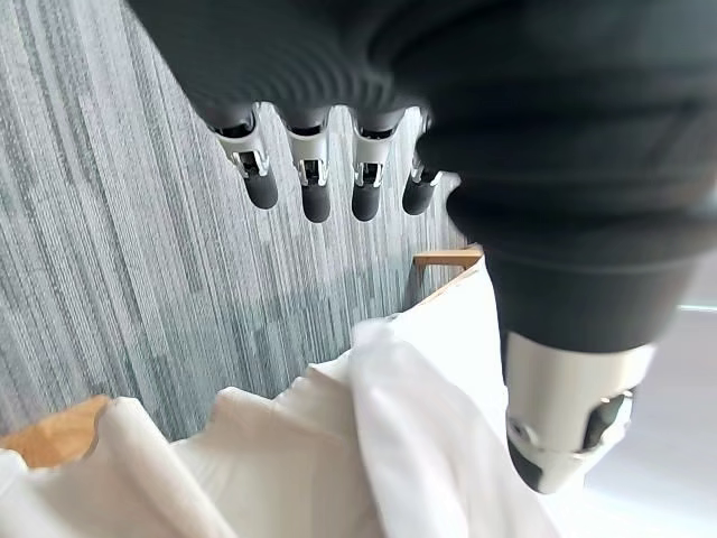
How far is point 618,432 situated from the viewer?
0.087 meters

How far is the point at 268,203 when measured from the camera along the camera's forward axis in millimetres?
176

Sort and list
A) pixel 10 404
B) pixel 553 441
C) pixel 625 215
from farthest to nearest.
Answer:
pixel 10 404
pixel 553 441
pixel 625 215

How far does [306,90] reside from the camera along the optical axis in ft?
0.261

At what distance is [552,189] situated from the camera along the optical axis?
0.062 m

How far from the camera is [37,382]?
49.3 cm

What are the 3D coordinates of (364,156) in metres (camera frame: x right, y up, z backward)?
(0.000, 0.055, -0.146)

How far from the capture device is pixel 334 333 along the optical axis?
1.012 m

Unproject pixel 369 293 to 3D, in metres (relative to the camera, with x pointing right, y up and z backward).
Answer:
(0.011, -0.017, -1.136)

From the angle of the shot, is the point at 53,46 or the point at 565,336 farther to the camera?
the point at 53,46

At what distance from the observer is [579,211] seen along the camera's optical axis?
62 millimetres

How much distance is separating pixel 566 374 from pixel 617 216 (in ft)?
0.119

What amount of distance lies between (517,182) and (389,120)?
0.208ft

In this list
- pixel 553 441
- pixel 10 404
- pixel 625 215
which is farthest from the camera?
pixel 10 404

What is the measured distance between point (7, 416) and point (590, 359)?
679 mm

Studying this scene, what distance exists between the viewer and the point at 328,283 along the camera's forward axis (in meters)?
0.973

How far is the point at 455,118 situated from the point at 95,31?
69.8 centimetres

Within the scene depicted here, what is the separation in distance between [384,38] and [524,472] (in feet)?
0.373

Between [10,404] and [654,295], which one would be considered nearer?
[654,295]

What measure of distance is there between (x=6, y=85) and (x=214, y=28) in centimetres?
61.1

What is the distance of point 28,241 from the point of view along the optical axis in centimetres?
47.4

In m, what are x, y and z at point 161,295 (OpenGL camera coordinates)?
(-0.359, -0.014, -0.621)
